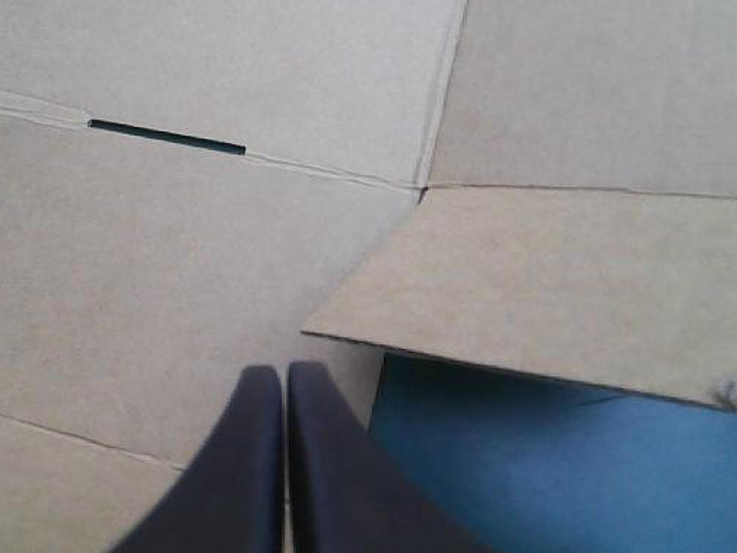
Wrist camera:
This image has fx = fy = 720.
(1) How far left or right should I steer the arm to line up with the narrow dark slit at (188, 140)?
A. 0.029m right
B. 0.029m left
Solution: B.
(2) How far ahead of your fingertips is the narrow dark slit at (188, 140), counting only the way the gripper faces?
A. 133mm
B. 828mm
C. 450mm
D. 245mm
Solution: A.
